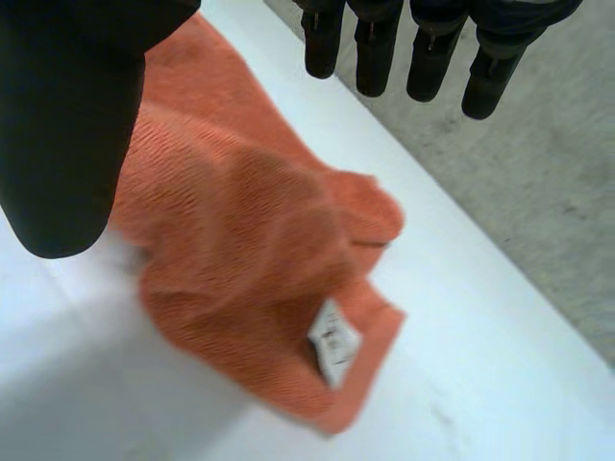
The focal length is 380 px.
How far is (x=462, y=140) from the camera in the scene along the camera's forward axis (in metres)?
0.540

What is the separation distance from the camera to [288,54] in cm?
53.4

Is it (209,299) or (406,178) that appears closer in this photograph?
(209,299)

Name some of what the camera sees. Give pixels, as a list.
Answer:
- small white tag (333, 352)
- orange terry towel (241, 250)

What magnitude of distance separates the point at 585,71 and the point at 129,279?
525 mm

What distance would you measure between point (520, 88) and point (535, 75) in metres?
0.021

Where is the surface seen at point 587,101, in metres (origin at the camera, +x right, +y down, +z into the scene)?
(0.333, -0.148, 0.440)

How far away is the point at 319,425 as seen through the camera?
0.622 ft

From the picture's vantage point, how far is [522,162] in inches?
19.53

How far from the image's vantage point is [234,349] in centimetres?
18.3

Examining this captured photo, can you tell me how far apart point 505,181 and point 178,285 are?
48.4 cm

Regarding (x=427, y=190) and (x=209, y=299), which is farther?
(x=427, y=190)

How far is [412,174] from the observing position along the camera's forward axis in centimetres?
52.7

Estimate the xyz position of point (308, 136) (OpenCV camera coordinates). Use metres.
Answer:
(0.006, -0.104, 0.434)

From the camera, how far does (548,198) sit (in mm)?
489

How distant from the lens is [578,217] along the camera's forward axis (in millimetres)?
475

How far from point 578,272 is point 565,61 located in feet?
0.858

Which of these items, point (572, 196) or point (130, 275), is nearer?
point (130, 275)
